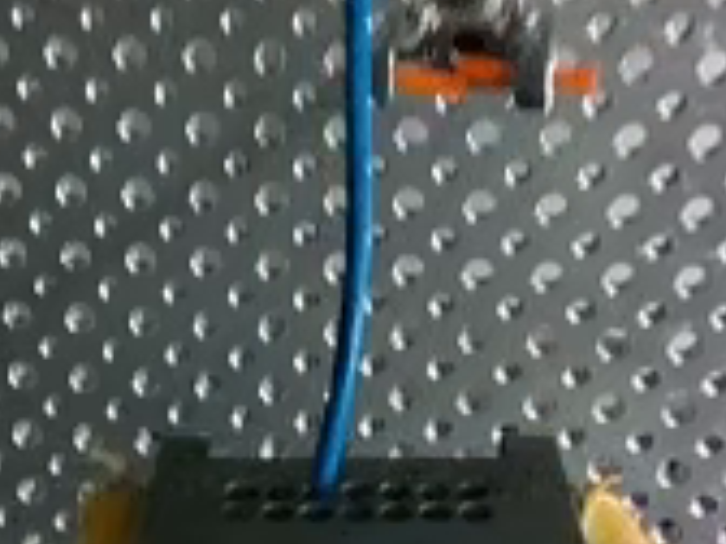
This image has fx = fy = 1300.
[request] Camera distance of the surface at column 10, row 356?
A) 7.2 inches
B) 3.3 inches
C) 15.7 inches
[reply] C
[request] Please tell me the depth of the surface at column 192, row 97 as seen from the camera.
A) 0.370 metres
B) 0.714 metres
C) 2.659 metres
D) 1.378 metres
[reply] A
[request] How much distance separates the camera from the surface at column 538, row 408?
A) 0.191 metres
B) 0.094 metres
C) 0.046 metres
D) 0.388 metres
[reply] D
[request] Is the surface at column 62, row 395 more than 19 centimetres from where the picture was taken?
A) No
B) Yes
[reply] B
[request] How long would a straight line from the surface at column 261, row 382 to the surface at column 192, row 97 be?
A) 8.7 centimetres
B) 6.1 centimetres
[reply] A
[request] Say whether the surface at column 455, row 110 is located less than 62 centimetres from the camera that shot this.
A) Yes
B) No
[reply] A
